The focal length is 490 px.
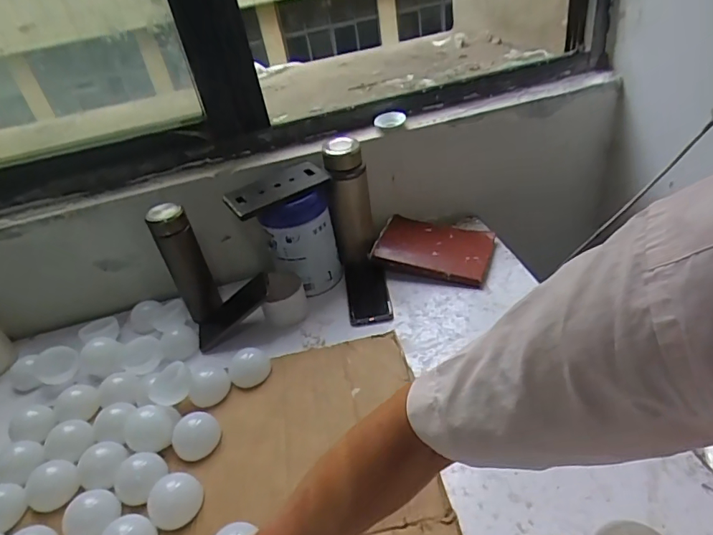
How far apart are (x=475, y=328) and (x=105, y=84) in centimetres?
81.6

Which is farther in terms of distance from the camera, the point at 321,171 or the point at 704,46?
the point at 704,46

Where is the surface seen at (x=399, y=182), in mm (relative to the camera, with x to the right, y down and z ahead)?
(91, -182, 1047)

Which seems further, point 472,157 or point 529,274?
point 472,157

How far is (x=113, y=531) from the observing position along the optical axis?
0.582 m

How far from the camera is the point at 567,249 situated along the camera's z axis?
124.7 centimetres

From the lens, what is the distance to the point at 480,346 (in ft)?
1.126

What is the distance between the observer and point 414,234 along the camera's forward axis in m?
0.967

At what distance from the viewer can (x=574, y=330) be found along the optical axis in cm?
26.2

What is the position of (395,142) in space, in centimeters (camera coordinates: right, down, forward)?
(7.6, -24.3, 94.9)

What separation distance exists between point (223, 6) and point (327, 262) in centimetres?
49.8

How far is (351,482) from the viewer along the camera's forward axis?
15.81 inches

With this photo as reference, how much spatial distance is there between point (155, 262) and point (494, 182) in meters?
0.747

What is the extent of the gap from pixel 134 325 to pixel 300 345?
33.0cm

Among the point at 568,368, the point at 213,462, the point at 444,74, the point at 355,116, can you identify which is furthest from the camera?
the point at 444,74

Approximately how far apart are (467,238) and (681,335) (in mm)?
751

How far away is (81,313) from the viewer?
99.2cm

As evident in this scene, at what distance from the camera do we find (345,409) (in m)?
0.714

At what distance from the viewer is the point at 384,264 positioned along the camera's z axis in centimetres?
92.5

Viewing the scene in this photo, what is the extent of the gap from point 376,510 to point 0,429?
674mm

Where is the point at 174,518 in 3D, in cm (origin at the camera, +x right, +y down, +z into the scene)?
(-22.5, 31.1, 60.6)

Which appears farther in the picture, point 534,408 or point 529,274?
point 529,274

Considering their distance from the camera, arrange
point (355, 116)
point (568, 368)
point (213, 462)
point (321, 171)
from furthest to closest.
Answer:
point (355, 116) → point (321, 171) → point (213, 462) → point (568, 368)
